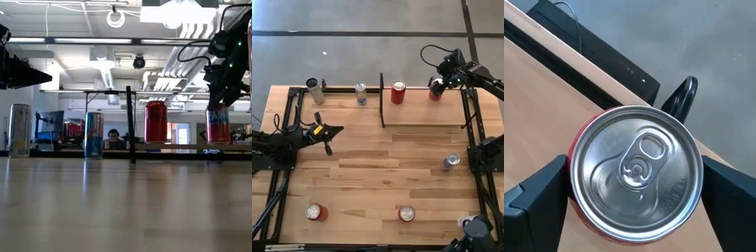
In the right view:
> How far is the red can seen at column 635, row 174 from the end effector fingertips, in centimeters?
1.7
